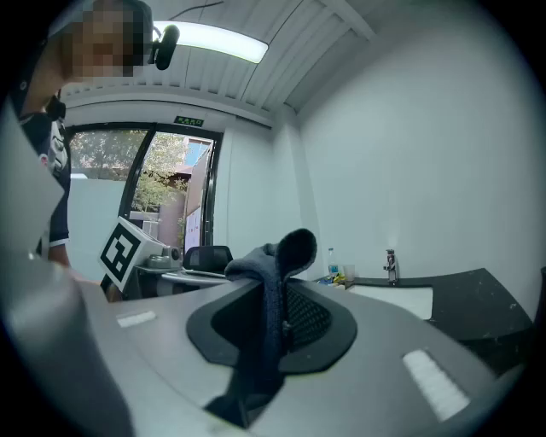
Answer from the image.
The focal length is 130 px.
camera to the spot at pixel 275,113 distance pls 1.60m.
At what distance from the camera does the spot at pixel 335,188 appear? 0.95m.
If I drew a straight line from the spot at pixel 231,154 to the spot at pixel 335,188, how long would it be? 1.07m.
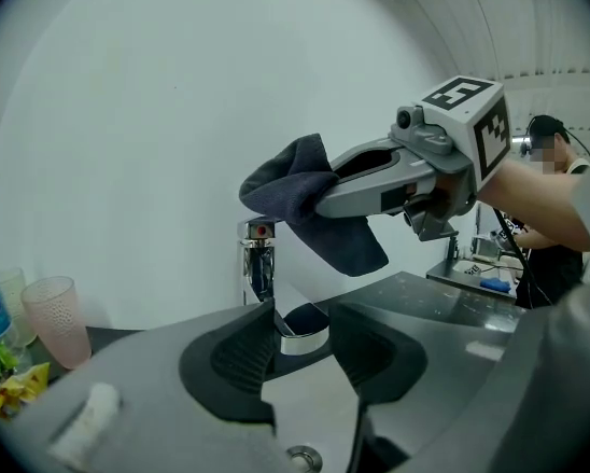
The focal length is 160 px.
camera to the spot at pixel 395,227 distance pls 0.44m.
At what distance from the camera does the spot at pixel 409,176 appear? 0.10m.
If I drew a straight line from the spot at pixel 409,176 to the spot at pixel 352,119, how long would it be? 0.34m.
